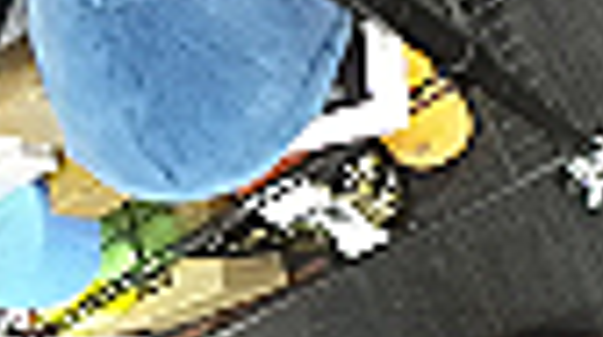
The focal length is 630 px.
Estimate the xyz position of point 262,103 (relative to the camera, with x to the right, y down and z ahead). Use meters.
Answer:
(-0.019, -0.032, 0.323)

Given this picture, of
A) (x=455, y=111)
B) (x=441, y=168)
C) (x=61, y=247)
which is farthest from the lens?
(x=441, y=168)

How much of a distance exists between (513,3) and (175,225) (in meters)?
0.621

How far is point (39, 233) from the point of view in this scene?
0.535m

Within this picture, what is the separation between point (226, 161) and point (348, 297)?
0.798m

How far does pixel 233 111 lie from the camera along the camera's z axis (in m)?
0.323

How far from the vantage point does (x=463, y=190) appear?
86.3cm

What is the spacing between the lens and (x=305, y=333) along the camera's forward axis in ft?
3.660

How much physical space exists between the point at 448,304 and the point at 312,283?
0.240 m

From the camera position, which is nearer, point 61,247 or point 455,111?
point 61,247

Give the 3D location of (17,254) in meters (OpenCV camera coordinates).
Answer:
(-0.229, 0.072, 0.538)

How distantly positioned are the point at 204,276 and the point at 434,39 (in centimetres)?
52.5

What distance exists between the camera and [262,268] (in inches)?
33.76

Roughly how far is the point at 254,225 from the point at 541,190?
46.0cm

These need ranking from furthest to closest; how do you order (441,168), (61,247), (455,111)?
1. (441,168)
2. (455,111)
3. (61,247)

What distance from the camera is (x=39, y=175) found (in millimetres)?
540

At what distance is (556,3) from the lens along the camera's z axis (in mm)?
914

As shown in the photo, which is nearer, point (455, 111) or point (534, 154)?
point (455, 111)

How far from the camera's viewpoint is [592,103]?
870 mm

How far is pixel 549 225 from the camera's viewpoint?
34.97 inches

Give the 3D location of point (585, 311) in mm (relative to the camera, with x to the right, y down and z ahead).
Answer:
(407, 206, 846)

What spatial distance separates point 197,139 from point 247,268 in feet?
1.750
